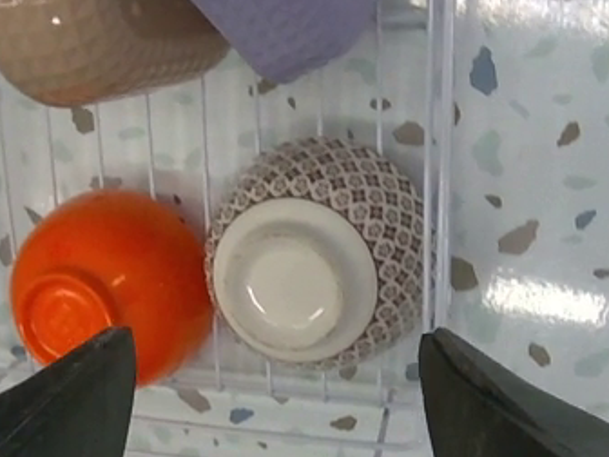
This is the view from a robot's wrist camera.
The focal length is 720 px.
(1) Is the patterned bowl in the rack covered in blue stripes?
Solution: No, it has a brown lattice pattern on a pale background.
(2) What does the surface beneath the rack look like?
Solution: Pale, speckled terrazzo
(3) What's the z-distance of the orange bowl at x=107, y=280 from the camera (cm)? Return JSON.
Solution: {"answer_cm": 33.3}
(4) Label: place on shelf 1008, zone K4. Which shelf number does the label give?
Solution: The label gives shelf 1008.
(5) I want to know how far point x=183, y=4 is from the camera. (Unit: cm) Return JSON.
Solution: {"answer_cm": 27.4}
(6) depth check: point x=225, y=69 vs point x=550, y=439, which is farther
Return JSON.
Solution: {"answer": "point x=225, y=69"}
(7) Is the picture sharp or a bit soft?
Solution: The picture is a bit soft, with fine details slightly blurred.
